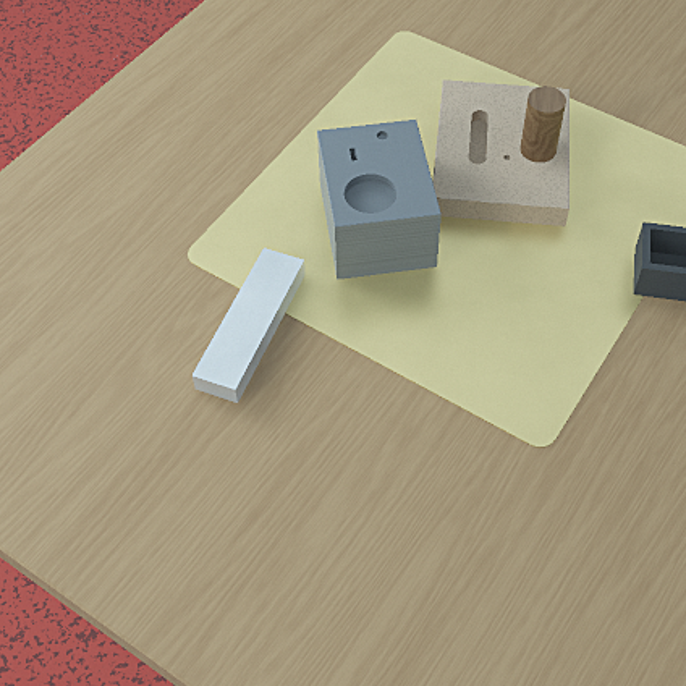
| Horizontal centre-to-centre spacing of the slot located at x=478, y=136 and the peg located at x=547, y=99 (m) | 0.049 |
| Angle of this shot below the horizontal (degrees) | 56 |
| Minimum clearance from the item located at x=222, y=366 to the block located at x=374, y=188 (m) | 0.023 |
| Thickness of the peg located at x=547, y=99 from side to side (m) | 0.029 |
